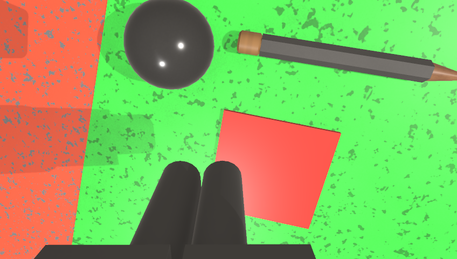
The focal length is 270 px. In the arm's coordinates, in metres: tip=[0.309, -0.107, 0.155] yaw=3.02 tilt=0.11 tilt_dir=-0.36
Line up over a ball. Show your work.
Ball: pixel (168, 43)
Where the gripper would land: (223, 134)
Offset right in the image ≈ -0.015 m
Offset up in the image ≈ 0.051 m
Image right, in the arm's axes = (cos(yaw), sin(yaw)) = (cos(3.02), sin(3.02)) = (-0.993, 0.121)
Image up, in the arm's axes = (-sin(yaw), cos(yaw)) = (-0.121, -0.993)
Move = offset right · image right + offset up · image up = -0.015 · (-0.993, 0.121) + 0.051 · (-0.121, -0.993) = (0.009, -0.052) m
Goal = tip + move = (0.309, -0.107) + (0.009, -0.052) = (0.318, -0.159) m
Distance to move = √(0.009² + (-0.052)²) = 0.053 m
Lined up to begin with (within 0.02 m)? 0.053 ≥ 0.02, so no
